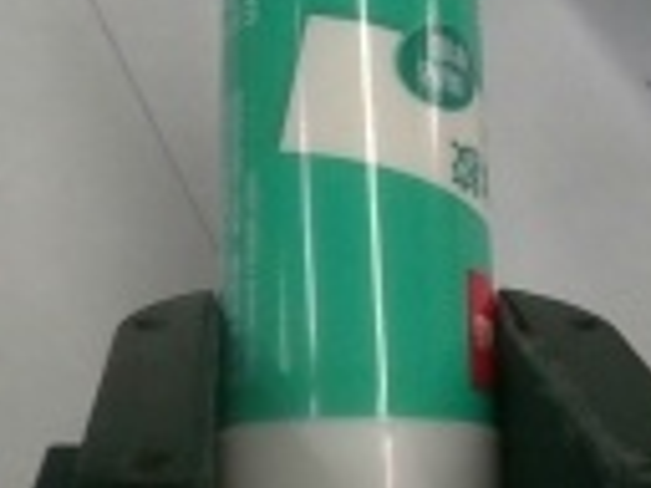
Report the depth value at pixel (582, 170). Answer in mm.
Approximately 179mm.
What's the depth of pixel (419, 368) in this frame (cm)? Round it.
It's about 8cm away.
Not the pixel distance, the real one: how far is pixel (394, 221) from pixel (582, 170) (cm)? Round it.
Straight line: 10cm.
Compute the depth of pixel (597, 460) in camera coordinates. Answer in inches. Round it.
Around 3in.
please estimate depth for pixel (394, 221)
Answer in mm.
Roughly 82mm.
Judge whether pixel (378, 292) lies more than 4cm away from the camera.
yes
